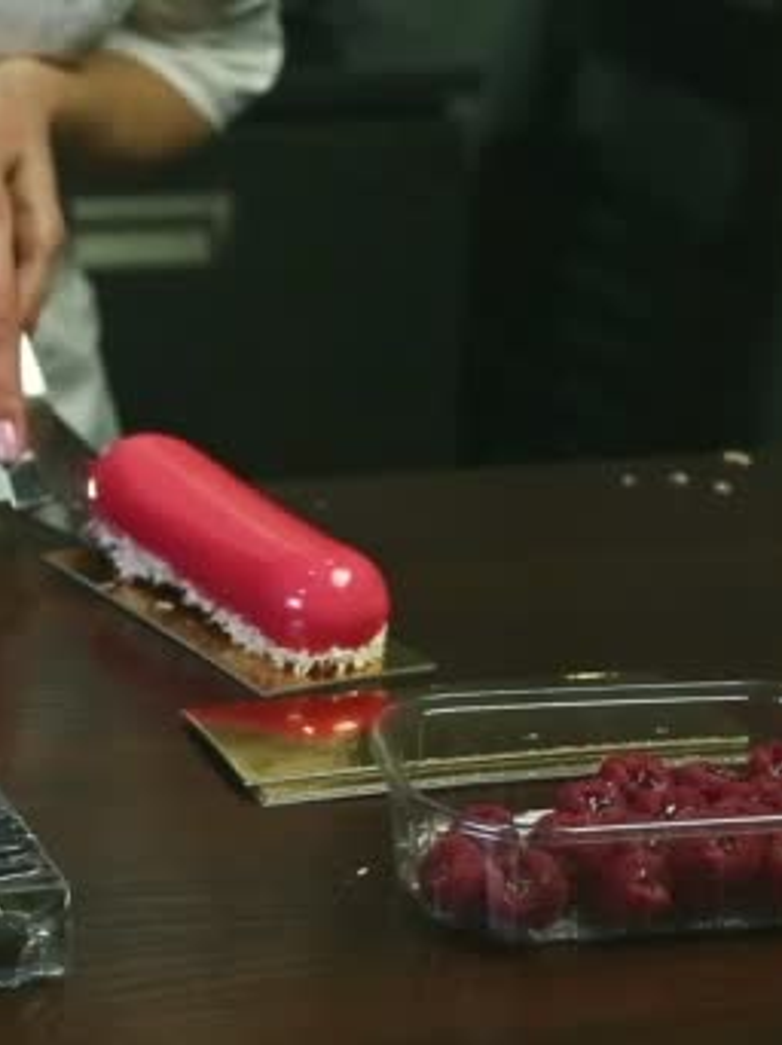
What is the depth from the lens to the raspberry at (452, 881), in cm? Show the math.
Edges: (454, 829), (454, 919)
True size across the line of sight ≈ 2.4 cm
Apparent size = 919 − 829 = 90 px
Focal length ≈ 4680 px
Distance from the camera = focal length × true size ÷ apparent size = 4680 × 2.4 ÷ 90 = 124.8 cm
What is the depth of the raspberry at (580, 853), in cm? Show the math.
Edges: (541, 814), (604, 868)
True size across the line of sight ≈ 2.2 cm
Apparent size = √((604 − 541)² + (868 − 814)²) = 83 px
Distance from the camera = focal length × true size ÷ apparent size = 4680 × 2.2 ÷ 83 = 124.0 cm
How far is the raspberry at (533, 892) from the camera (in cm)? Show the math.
Edges: (528, 846), (528, 930)
True size across the line of sight ≈ 2.2 cm
Apparent size = 930 − 846 = 84 px
Distance from the camera = focal length × true size ÷ apparent size = 4680 × 2.2 ÷ 84 = 122.6 cm
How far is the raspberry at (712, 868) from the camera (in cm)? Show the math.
Edges: (668, 859), (764, 859)
True size across the line of sight ≈ 2.5 cm
Apparent size = 764 − 668 = 96 px
Distance from the camera = focal length × true size ÷ apparent size = 4680 × 2.5 ÷ 96 = 121.9 cm
